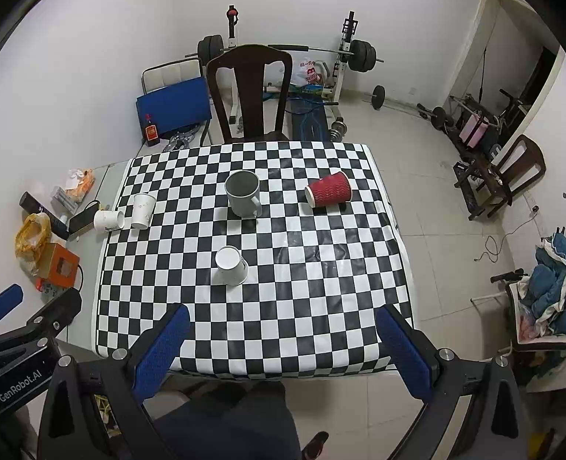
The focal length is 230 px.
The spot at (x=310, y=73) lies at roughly 170.9 cm from the camera.
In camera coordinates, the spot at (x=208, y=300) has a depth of 50.7 cm.
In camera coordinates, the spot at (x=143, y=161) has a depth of 71.6 cm.
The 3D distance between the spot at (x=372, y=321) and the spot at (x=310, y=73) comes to 204.6 cm.
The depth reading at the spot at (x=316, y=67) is 176.6 cm.
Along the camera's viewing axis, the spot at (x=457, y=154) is 203.1 cm out.
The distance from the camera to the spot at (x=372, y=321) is 49.6 cm.
